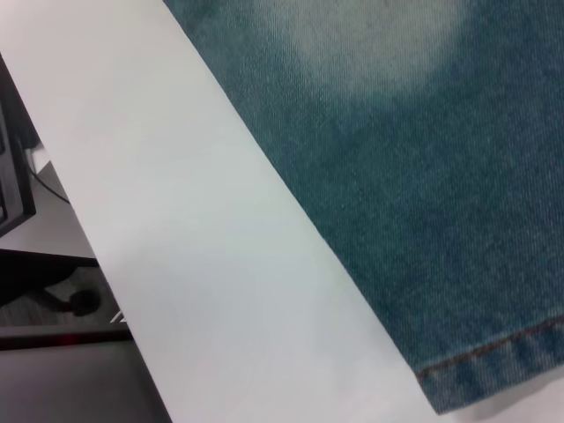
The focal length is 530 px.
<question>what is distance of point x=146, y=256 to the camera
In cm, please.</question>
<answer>I'd estimate 28.8cm.</answer>
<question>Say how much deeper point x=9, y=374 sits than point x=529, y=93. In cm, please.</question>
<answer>Roughly 29.8cm.</answer>
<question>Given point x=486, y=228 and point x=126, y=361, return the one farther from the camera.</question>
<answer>point x=126, y=361</answer>
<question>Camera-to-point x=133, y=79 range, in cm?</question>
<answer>About 31.1cm from the camera.</answer>
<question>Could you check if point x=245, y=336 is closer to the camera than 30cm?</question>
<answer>Yes.</answer>
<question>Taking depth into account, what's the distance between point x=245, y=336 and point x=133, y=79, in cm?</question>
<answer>Estimated: 16.3cm.</answer>
